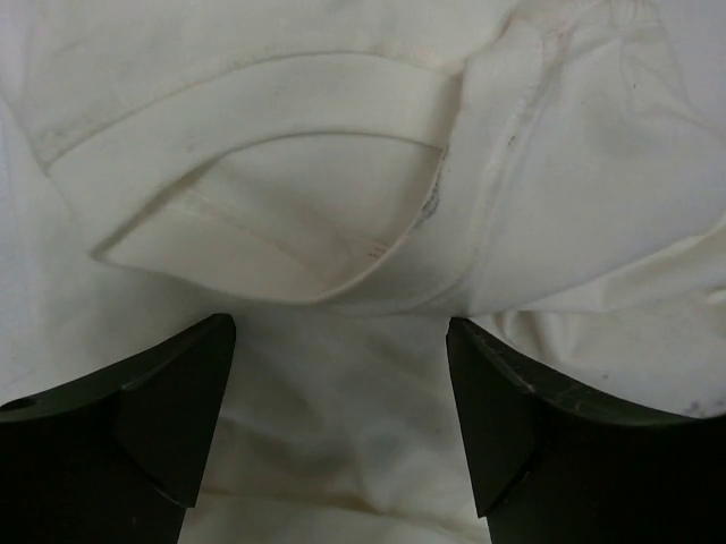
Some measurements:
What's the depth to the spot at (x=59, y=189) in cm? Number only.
12.4
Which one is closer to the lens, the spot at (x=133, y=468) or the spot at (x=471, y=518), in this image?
spot at (x=133, y=468)
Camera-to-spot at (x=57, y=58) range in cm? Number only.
11.7
